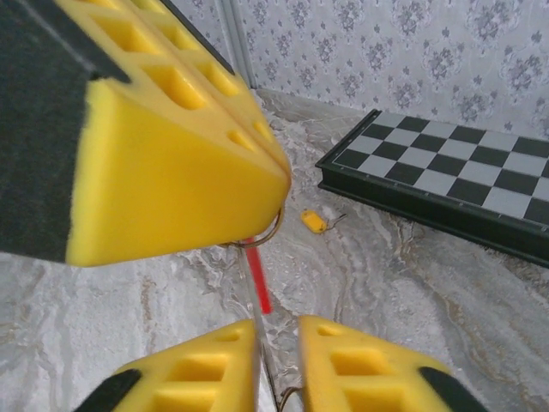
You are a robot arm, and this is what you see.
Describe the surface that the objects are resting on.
grey and beige marble-patterned surface
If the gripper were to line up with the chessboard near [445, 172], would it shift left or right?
Right.
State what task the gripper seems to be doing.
possibly handling a yellow object with a metal ring
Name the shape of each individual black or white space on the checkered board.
square
